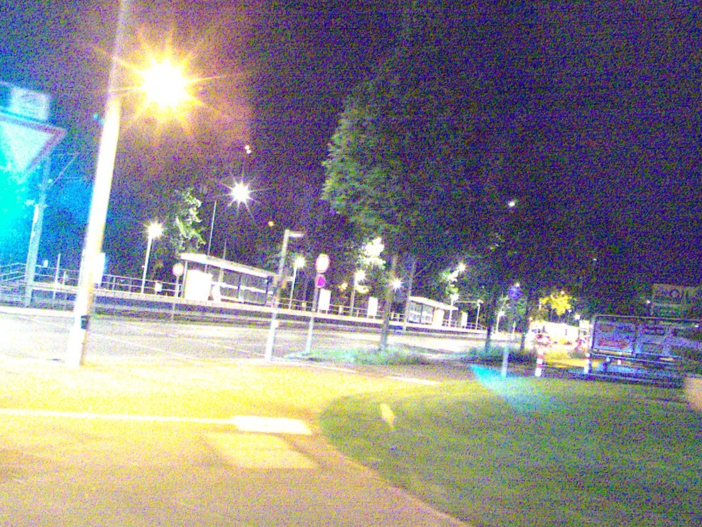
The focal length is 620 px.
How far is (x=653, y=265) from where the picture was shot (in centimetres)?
8038

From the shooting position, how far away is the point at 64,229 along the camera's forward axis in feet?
217

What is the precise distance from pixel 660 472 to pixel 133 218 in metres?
56.6

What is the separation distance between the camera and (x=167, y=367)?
42.1 feet

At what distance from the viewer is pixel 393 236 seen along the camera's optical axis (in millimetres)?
22959

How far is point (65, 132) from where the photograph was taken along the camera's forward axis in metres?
7.41

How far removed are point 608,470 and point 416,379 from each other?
36.0 ft

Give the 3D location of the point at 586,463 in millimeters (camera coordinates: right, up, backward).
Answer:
(2147, -1768, -5726)

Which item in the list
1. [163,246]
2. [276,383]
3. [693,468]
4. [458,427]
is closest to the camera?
[693,468]

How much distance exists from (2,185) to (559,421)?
44.4 metres

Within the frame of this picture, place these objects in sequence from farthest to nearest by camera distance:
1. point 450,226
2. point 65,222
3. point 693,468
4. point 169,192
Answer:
point 65,222, point 169,192, point 450,226, point 693,468

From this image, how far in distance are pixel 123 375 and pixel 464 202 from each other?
47.0 feet

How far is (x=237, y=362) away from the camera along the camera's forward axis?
16459 mm

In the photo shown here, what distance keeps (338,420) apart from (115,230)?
4777cm

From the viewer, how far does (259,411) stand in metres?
8.40

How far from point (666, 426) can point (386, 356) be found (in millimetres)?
15233

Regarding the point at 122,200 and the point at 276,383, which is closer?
the point at 276,383

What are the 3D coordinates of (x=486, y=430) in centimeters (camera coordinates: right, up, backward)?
(155, -184, -710)

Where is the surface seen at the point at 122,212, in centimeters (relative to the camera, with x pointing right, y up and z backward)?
(-2268, 479, -6051)

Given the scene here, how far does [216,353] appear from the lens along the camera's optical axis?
19.2 m

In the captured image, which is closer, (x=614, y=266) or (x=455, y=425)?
(x=455, y=425)

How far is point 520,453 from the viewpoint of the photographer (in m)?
6.15

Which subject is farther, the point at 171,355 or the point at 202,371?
the point at 171,355
